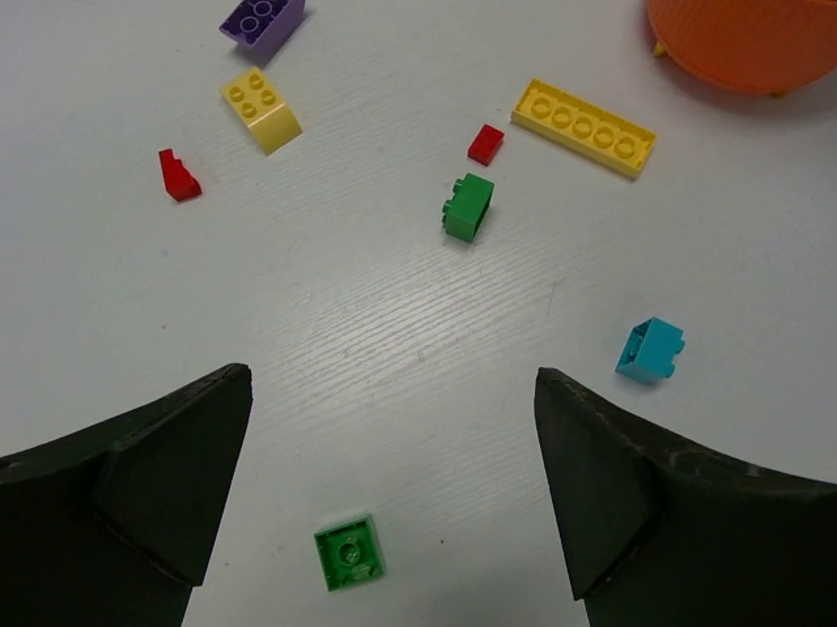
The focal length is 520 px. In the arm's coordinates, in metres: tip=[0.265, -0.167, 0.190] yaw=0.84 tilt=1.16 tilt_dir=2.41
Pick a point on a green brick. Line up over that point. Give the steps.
Green brick: at (347, 547)
Going straight down, the gripper lands at: (403, 421)
Error right in the picture ≈ -0.031 m
Error up in the picture ≈ -0.072 m
Picture right, in the arm's axes = (cos(yaw), sin(yaw)) = (cos(0.84), sin(0.84)) = (0.667, 0.745)
Picture up, in the arm's axes = (-sin(yaw), cos(yaw)) = (-0.745, 0.667)
Move = error right × picture right + error up × picture up = -0.031 × (0.667, 0.745) + (-0.072) × (-0.745, 0.667) = (0.033, -0.071) m
Goal = tip + move = (0.265, -0.167) + (0.033, -0.071) = (0.298, -0.238) m
Length of the move = √(0.033² + (-0.071)²) = 0.078 m
Lined up to begin with (within 0.02 m)? 0.078 ≥ 0.02, so no
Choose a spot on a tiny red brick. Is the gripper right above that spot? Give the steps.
Tiny red brick: at (484, 149)
Going straight down, the gripper lands at: (403, 421)
Error right in the picture ≈ 0.055 m
Error up in the picture ≈ 0.183 m
Picture right, in the arm's axes = (cos(yaw), sin(yaw)) = (cos(0.84), sin(0.84)) = (0.667, 0.745)
Picture up, in the arm's axes = (-sin(yaw), cos(yaw)) = (-0.745, 0.667)
Move = error right × picture right + error up × picture up = 0.055 × (0.667, 0.745) + 0.183 × (-0.745, 0.667) = (-0.100, 0.163) m
Goal = tip + move = (0.265, -0.167) + (-0.100, 0.163) = (0.165, -0.004) m
Length of the move = √((-0.100)² + 0.163²) = 0.191 m
Lined up (within 0.02 m)? 0.191 ≥ 0.02, so no
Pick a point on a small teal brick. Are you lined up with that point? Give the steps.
Small teal brick: at (651, 346)
Going straight down, the gripper lands at: (403, 421)
Error right in the picture ≈ 0.145 m
Error up in the picture ≈ 0.040 m
Picture right, in the arm's axes = (cos(yaw), sin(yaw)) = (cos(0.84), sin(0.84)) = (0.667, 0.745)
Picture up, in the arm's axes = (-sin(yaw), cos(yaw)) = (-0.745, 0.667)
Move = error right × picture right + error up × picture up = 0.145 × (0.667, 0.745) + 0.040 × (-0.745, 0.667) = (0.067, 0.135) m
Goal = tip + move = (0.265, -0.167) + (0.067, 0.135) = (0.332, -0.032) m
Length of the move = √(0.067² + 0.135²) = 0.151 m
Lined up (within 0.02 m)? 0.151 ≥ 0.02, so no
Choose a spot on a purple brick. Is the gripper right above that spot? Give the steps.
Purple brick: at (259, 25)
Going straight down, the gripper lands at: (403, 421)
Error right in the picture ≈ -0.106 m
Error up in the picture ≈ 0.280 m
Picture right, in the arm's axes = (cos(yaw), sin(yaw)) = (cos(0.84), sin(0.84)) = (0.667, 0.745)
Picture up, in the arm's axes = (-sin(yaw), cos(yaw)) = (-0.745, 0.667)
Move = error right × picture right + error up × picture up = -0.106 × (0.667, 0.745) + 0.280 × (-0.745, 0.667) = (-0.279, 0.108) m
Goal = tip + move = (0.265, -0.167) + (-0.279, 0.108) = (-0.014, -0.059) m
Length of the move = √((-0.279)² + 0.108²) = 0.299 m
Lined up (within 0.02 m)? 0.299 ≥ 0.02, so no
